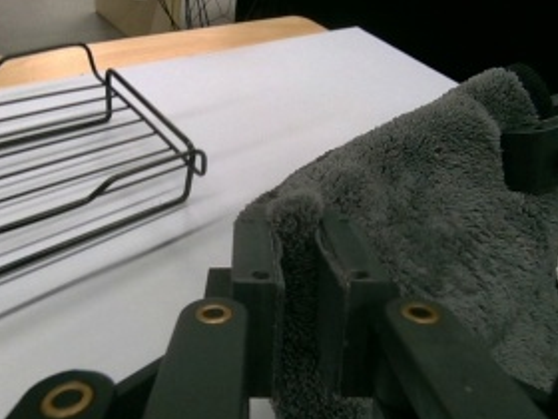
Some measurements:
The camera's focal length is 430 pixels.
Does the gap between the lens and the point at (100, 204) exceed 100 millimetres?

yep

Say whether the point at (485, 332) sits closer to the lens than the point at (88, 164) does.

yep

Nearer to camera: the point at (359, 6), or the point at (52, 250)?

point at (52, 250)

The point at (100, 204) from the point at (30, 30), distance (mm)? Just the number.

1804

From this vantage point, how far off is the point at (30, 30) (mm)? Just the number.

1665

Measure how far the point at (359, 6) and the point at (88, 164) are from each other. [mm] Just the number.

1284

